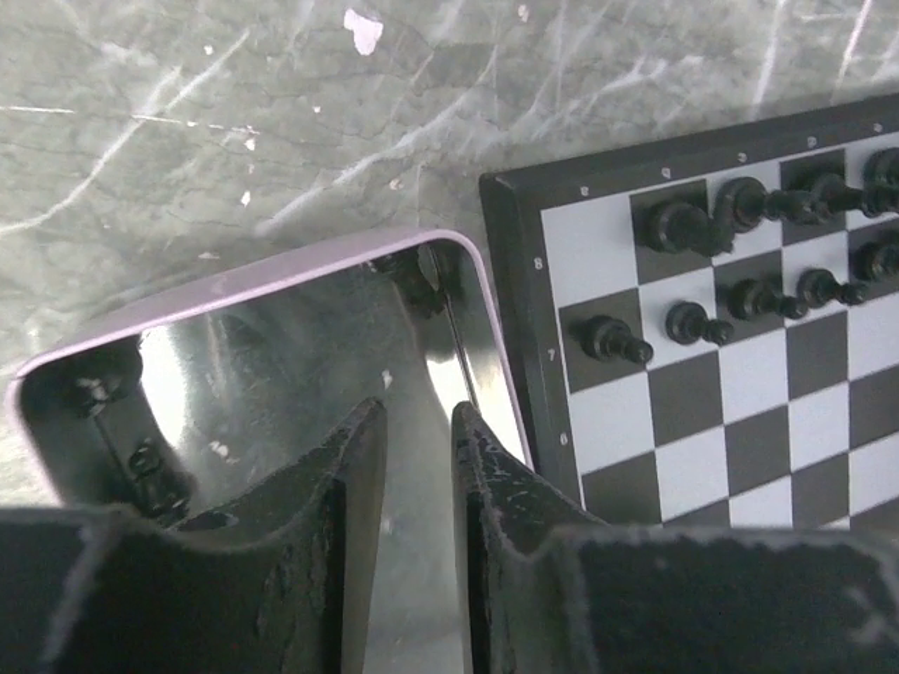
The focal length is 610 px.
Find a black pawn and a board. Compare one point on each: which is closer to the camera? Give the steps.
Black pawn: at (690, 323), depth: about 21.3 cm
Board: at (851, 421), depth: about 25.6 cm
Comparison: 21.3 < 25.6
Closer to the camera: black pawn
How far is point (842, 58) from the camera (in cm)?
23.8
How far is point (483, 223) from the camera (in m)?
0.207
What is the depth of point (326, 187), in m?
0.190
